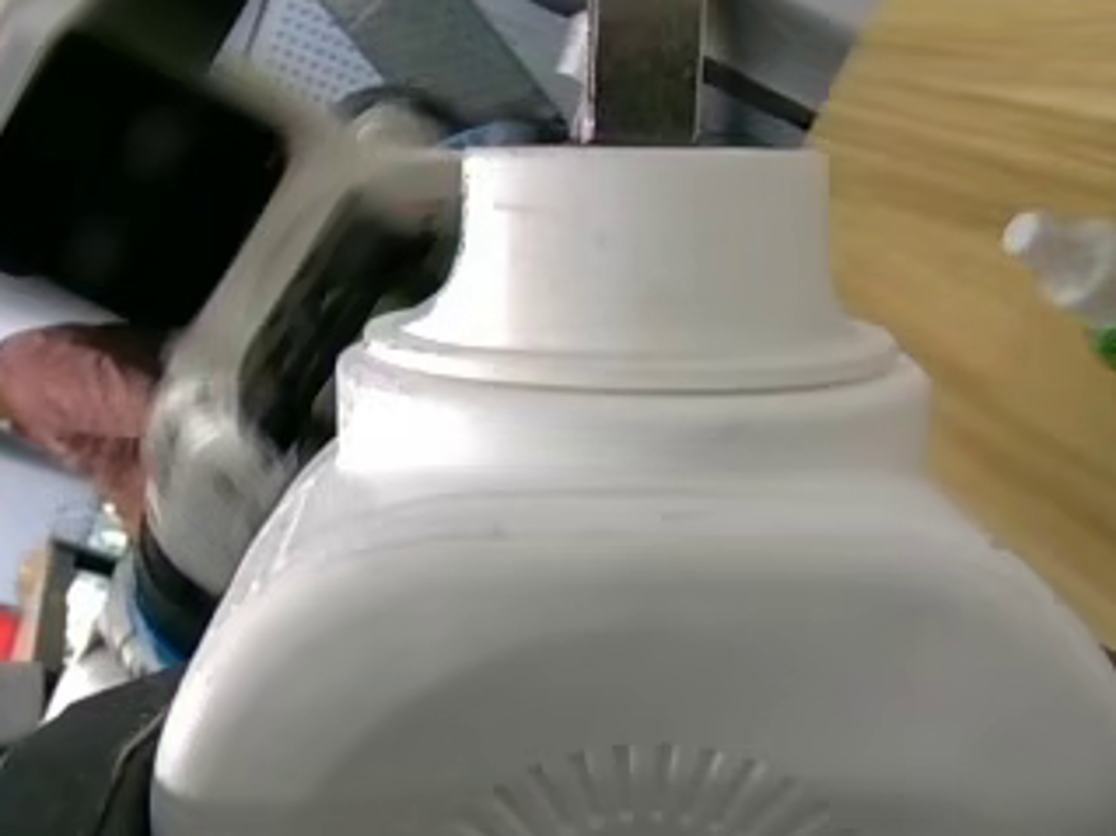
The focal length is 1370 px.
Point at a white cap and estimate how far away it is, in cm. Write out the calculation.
Position in the image: (1096, 267)
Opposite edges: (1075, 318), (1086, 220)
Size in the image = √((1086 - 1075)² + (318 - 220)²) = 99 px
True size ≈ 2.6 cm
Depth = focal length × true size / size in the image = 1370 × 2.6 / 99 = 36.0 cm
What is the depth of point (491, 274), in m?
0.08
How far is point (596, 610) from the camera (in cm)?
7.1
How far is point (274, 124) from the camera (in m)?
0.20
